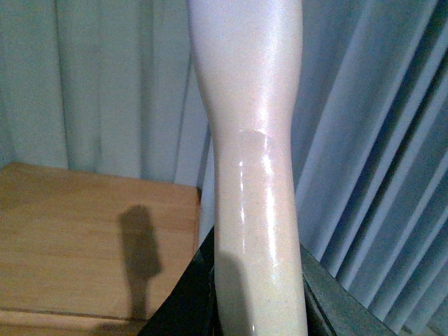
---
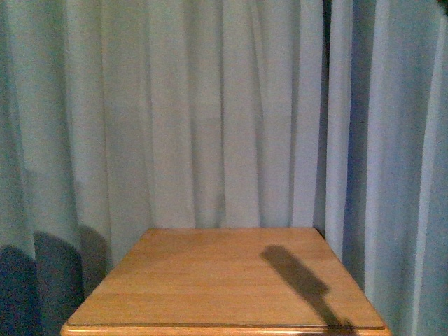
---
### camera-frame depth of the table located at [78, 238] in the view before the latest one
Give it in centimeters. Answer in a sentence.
The camera is 54.6 centimeters from the table located at [78, 238] in the view before the latest one.

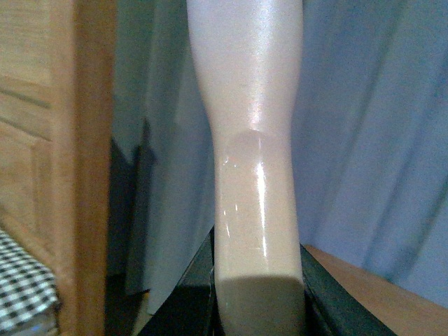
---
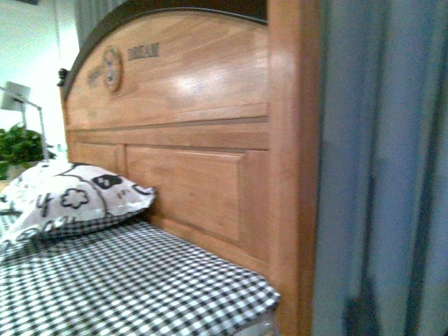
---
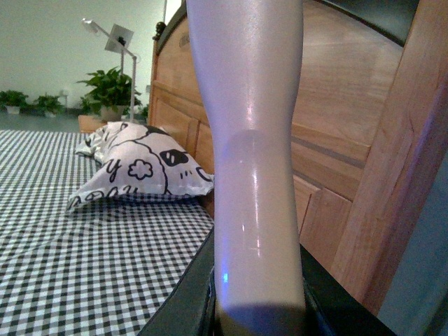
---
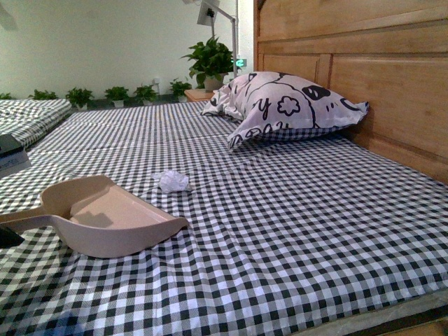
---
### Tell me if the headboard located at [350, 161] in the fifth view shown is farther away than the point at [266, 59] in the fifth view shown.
yes

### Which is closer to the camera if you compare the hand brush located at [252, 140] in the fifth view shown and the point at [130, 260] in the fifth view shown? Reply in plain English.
Should be the hand brush located at [252, 140] in the fifth view shown.

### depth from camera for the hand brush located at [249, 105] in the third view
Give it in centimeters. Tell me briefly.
The depth is 8.1 centimeters.

